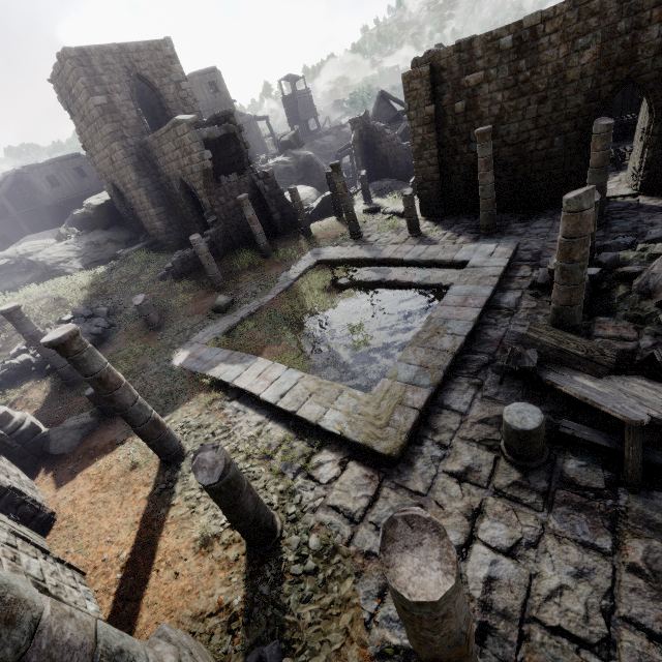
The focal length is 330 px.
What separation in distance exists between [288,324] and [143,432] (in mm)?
6419

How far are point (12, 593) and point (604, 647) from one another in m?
5.85

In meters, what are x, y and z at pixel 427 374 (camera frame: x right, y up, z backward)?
(2.26, -1.03, -7.73)

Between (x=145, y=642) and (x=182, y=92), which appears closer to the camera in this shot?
(x=145, y=642)

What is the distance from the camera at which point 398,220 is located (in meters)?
18.9

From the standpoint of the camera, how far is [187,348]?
41.5ft

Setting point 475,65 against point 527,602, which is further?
point 475,65

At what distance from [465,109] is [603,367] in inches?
517

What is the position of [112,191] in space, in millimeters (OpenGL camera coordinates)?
(-15036, 9562, -22750)

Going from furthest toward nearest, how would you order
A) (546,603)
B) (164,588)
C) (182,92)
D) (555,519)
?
(182,92), (164,588), (555,519), (546,603)

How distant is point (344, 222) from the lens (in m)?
21.4

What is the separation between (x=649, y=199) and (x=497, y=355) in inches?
413

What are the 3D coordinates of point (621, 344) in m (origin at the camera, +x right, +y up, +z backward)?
(6.22, -0.30, -7.09)

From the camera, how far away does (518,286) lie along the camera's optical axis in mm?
10062

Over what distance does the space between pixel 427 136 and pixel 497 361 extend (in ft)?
41.3

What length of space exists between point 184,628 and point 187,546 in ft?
4.12

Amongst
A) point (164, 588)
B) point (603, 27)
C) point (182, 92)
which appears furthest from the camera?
point (182, 92)

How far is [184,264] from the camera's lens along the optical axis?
17.1m

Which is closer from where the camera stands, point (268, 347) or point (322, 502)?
point (322, 502)

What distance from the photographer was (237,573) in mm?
5453

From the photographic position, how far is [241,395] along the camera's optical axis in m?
9.43

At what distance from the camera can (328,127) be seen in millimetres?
49625

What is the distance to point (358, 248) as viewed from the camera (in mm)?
15859
